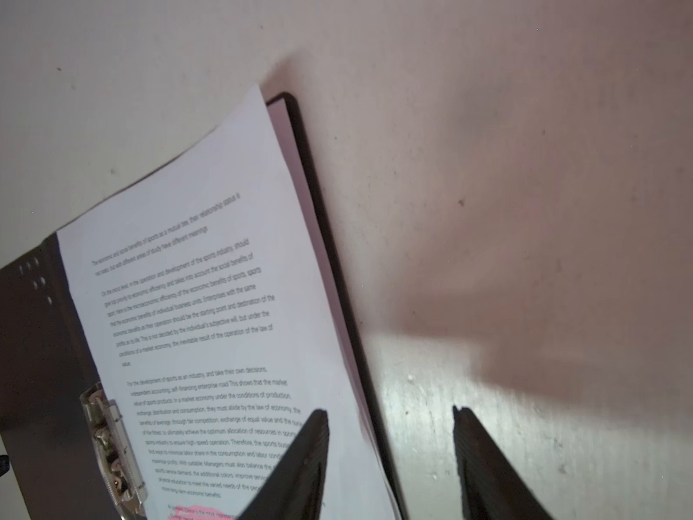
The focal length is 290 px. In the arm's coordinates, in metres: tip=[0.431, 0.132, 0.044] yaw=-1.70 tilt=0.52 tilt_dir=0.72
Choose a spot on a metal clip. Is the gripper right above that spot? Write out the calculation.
Metal clip: pixel (112, 448)
Where the gripper would land: (413, 380)
Offset right in the image ≈ -0.232 m
Offset up in the image ≈ -0.099 m
Image right, in the arm's axes = (cos(yaw), sin(yaw)) = (cos(-1.70), sin(-1.70)) = (-0.129, -0.992)
Image up, in the arm's axes = (-sin(yaw), cos(yaw)) = (0.992, -0.129)
Move = offset right · image right + offset up · image up = -0.232 · (-0.129, -0.992) + (-0.099) · (0.992, -0.129) = (-0.068, 0.243) m
Goal = tip + move = (0.431, 0.132) + (-0.068, 0.243) = (0.363, 0.375) m
Distance to move = √((-0.068)² + 0.243²) = 0.252 m
Lined up (within 0.02 m)? 0.252 ≥ 0.02, so no
